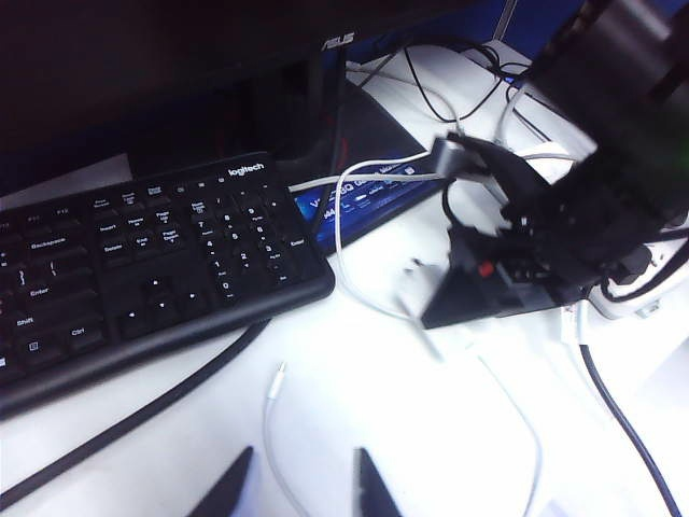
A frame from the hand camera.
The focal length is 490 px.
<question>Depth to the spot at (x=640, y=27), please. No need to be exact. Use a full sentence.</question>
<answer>Seen from the camera, the spot at (x=640, y=27) lies at a depth of 22 cm.</answer>
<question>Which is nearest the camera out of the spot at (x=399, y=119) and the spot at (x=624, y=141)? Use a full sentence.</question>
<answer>Between the spot at (x=399, y=119) and the spot at (x=624, y=141), the one closer to the camera is the spot at (x=624, y=141).</answer>
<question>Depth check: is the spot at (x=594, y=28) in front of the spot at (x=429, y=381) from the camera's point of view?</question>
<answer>yes</answer>
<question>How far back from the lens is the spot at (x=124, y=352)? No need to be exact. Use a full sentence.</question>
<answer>The estimated depth of the spot at (x=124, y=352) from the camera is 31 cm.</answer>
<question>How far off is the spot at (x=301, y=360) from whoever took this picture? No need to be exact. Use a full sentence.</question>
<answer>In camera coordinates, the spot at (x=301, y=360) has a depth of 35 cm.</answer>
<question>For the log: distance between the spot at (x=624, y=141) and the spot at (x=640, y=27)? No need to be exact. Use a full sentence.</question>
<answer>The segment joining the spot at (x=624, y=141) and the spot at (x=640, y=27) has a length of 5 cm.</answer>
